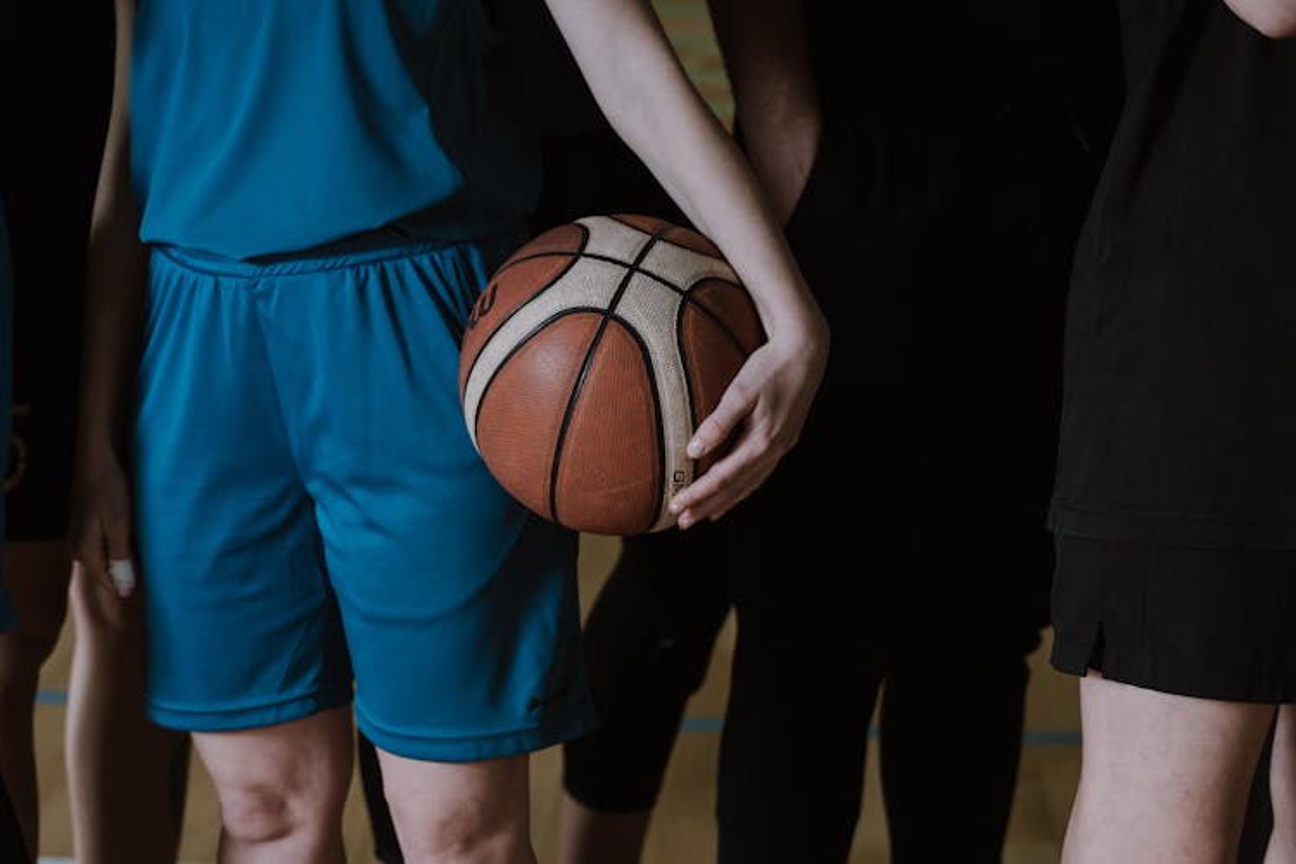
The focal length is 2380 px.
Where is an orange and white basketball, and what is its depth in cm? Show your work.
Location: (602, 368)
Opposite edges: (536, 510), (667, 223)
Size in pixels = √((667 - 536)² + (510 - 223)²) = 315 px
Real size ≈ 23.1 cm
Depth = focal length · real size / size in pixels = 2380 · 23.1 / 315 = 174.5 cm
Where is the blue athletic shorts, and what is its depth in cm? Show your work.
Location: (339, 510)
Opposite edges: (209, 256), (463, 759)
Size in pixels = √((463 - 209)² + (759 - 256)²) = 563 px
Real size ≈ 43.6 cm
Depth = focal length · real size / size in pixels = 2380 · 43.6 / 563 = 184.3 cm
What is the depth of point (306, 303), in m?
1.796
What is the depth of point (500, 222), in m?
1.863
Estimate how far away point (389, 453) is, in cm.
181.7
